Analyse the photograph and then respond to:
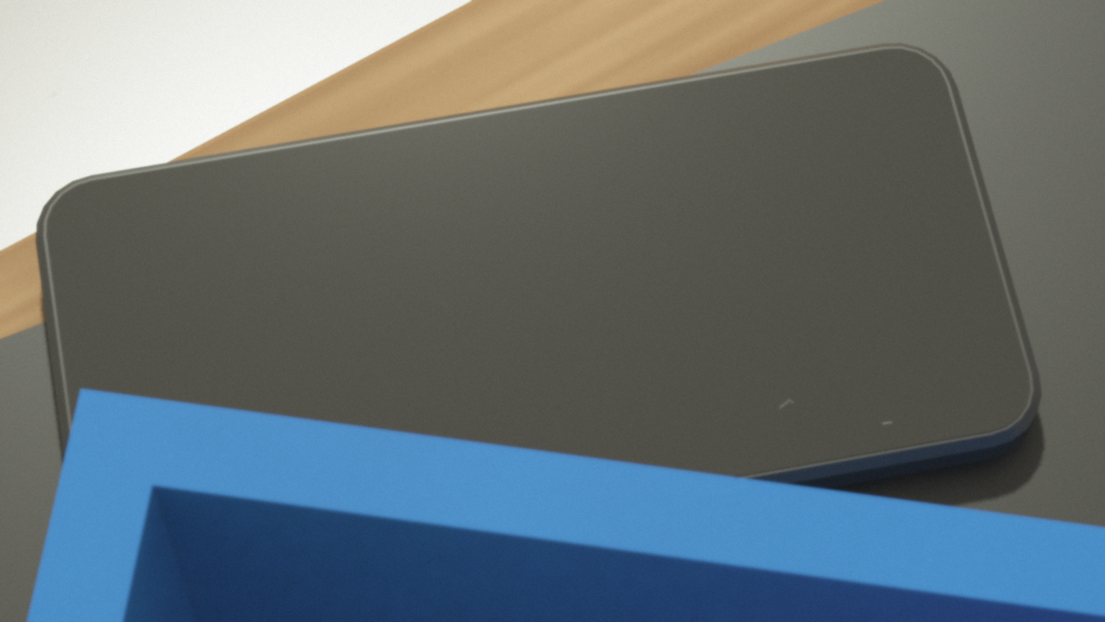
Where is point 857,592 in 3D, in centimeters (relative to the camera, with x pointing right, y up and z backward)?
(3.4, -3.2, -33.7)

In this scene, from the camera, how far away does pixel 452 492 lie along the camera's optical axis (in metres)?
0.338

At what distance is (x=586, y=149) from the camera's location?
48.4 centimetres

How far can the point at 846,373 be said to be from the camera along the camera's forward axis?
46.7 centimetres

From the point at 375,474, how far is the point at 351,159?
0.492 feet

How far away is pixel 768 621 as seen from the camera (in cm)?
35.0

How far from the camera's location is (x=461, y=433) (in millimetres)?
463

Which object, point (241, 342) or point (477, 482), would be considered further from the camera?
point (241, 342)

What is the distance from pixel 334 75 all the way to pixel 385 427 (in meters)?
0.070

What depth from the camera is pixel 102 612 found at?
332 mm

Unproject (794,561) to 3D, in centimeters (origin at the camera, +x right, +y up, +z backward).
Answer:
(2.7, -2.8, -33.5)

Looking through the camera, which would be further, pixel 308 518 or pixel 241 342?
pixel 241 342

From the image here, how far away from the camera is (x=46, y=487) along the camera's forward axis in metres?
0.467

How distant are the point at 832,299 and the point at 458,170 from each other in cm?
6.3

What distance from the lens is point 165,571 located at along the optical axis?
35.5 centimetres

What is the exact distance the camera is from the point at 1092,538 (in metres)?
0.336

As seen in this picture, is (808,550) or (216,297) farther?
(216,297)

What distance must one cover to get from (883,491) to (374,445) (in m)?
0.146

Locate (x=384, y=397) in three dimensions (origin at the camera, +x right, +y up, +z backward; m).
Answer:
(-0.026, -0.013, -0.465)

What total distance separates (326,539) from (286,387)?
0.397ft

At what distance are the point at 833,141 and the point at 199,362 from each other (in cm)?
10.8
